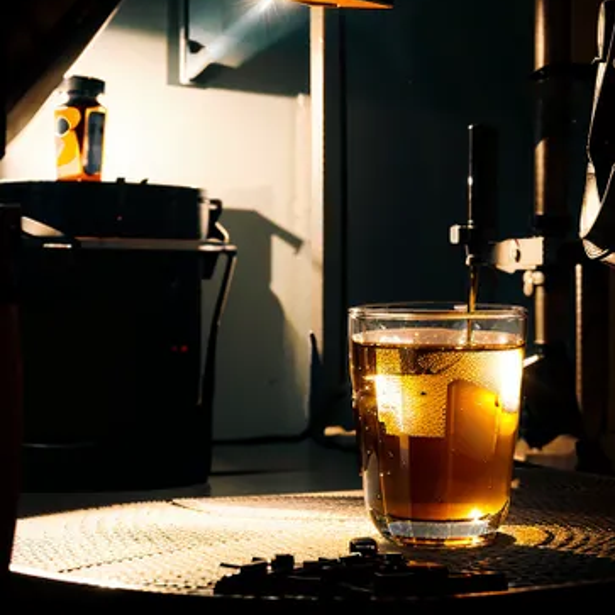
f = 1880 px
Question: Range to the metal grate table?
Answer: 3.0ft

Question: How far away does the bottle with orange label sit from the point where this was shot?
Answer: 4.5ft

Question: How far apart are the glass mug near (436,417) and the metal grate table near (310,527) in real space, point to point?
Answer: 0.3ft

